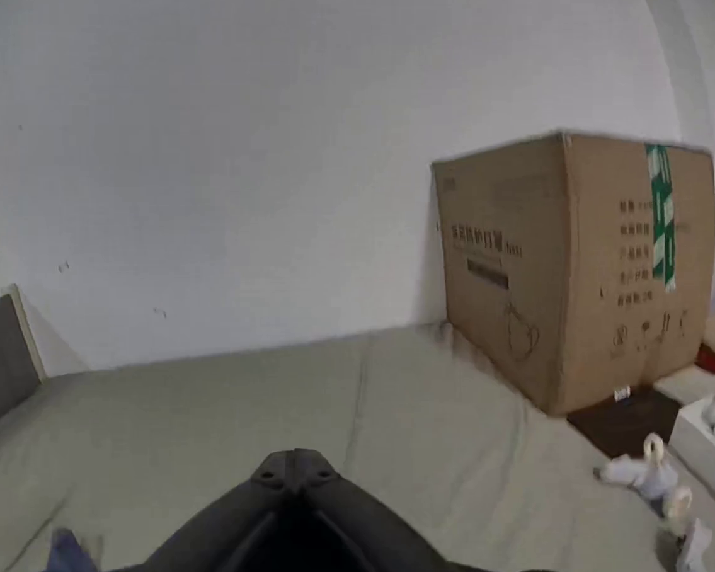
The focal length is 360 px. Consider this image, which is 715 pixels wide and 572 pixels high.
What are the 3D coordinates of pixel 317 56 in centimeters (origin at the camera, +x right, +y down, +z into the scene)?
(-9.0, -68.8, 93.2)

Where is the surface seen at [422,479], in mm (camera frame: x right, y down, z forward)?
(110, 292, 495)

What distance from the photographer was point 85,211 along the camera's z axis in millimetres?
909

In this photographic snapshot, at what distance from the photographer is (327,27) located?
911mm

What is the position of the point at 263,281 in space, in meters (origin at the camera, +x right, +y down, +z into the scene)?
(-0.287, -0.014, 1.063)

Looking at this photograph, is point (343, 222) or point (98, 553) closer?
point (98, 553)

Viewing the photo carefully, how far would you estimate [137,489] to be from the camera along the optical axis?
0.47m

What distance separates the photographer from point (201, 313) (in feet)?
3.44

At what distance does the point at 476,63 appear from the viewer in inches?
39.30

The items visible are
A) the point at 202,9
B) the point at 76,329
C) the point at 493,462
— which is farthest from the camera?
the point at 76,329

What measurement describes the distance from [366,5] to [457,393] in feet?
3.67

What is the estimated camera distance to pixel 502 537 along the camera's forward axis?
36.9cm

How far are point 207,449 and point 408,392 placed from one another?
1.433ft

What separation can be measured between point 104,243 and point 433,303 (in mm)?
1093

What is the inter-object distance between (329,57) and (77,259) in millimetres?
1044

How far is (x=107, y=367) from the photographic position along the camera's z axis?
40.55 inches

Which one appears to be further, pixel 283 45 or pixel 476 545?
pixel 283 45

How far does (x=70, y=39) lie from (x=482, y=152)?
1337mm

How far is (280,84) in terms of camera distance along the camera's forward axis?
0.94 meters

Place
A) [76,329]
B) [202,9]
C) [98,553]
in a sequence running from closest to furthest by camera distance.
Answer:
[98,553] → [202,9] → [76,329]

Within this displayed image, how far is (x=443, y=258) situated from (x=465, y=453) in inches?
27.67

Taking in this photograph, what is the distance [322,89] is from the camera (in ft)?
3.15

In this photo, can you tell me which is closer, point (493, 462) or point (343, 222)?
point (493, 462)
